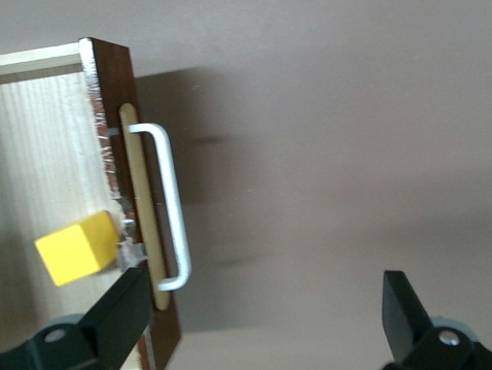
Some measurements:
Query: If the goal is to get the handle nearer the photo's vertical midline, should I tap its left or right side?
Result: left
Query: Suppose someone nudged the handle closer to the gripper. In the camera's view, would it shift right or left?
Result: right
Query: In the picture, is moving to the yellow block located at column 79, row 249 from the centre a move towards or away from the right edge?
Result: away from
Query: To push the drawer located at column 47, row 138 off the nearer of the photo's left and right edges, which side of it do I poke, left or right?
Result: right
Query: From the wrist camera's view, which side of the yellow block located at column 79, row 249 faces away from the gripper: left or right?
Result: left
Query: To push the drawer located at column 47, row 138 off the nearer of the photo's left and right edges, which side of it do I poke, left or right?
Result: right
